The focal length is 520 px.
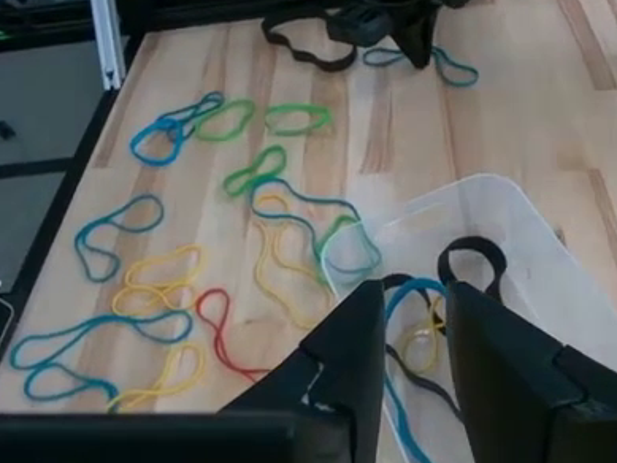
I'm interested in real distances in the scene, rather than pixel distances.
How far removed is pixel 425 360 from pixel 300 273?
0.12 m

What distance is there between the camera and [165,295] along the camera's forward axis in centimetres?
44.0

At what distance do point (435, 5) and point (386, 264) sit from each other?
0.26m

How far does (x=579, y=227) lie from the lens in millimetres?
383

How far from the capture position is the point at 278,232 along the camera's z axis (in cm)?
45.2

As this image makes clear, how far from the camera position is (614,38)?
1.626 ft

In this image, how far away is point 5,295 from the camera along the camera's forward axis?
1.497 feet

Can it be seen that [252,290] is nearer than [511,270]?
No

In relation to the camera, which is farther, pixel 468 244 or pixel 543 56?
pixel 543 56

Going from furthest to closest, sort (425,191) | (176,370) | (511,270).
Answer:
(425,191), (176,370), (511,270)

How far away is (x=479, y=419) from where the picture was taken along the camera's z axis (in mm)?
84

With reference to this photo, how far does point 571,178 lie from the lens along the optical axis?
411 millimetres

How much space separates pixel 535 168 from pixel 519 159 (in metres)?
0.02

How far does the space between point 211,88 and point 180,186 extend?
0.14 m

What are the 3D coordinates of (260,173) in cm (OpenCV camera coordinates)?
(-4.3, -5.5, 49.8)

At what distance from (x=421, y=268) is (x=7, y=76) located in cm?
246.1

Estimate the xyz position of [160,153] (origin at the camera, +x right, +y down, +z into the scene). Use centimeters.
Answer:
(-14.7, -8.0, 54.6)

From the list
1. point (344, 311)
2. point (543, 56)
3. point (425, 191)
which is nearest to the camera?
point (344, 311)

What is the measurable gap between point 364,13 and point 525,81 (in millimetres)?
174

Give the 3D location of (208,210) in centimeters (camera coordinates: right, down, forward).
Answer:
(-8.9, -2.0, 48.6)

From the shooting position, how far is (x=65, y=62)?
91.05 inches

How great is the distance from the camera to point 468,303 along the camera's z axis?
0.299 feet

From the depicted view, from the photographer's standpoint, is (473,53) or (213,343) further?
(473,53)
